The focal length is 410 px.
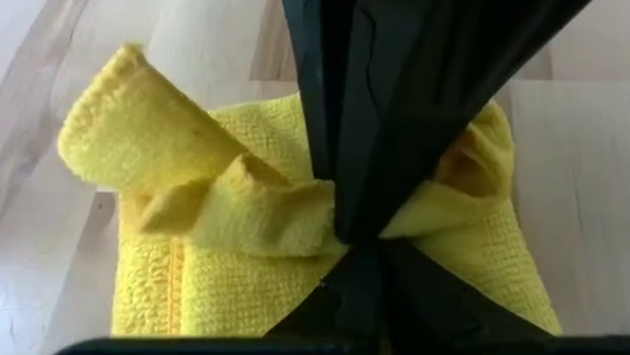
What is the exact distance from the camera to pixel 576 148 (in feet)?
0.36

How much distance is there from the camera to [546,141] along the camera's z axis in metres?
0.11

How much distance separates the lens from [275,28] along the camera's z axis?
149mm

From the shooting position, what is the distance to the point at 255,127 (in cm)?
11.7

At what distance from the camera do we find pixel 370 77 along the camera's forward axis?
0.236 feet

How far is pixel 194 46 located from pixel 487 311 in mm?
134

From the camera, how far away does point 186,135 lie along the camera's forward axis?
87 millimetres

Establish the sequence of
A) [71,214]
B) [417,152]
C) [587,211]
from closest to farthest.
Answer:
1. [417,152]
2. [587,211]
3. [71,214]

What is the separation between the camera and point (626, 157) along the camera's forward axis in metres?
0.11

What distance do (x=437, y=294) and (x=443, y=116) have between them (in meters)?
0.03

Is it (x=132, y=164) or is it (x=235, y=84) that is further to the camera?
(x=235, y=84)

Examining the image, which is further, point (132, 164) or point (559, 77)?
point (559, 77)

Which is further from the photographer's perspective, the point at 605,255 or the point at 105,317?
the point at 105,317

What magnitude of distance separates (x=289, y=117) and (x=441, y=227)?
0.171 feet

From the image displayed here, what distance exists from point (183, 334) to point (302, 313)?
4.8 centimetres

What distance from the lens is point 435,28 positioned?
0.06m

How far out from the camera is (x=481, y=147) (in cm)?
9.8

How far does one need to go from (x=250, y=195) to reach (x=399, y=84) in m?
0.04

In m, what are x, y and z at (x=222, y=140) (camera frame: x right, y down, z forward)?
(-0.020, -0.008, 0.092)

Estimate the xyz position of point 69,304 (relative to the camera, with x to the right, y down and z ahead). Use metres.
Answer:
(-0.071, 0.037, 0.123)

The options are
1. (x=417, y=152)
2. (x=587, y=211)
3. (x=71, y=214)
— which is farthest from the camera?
(x=71, y=214)

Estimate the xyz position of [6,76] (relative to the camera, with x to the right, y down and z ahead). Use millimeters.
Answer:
(-120, -39, 167)

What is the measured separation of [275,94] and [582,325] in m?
0.11
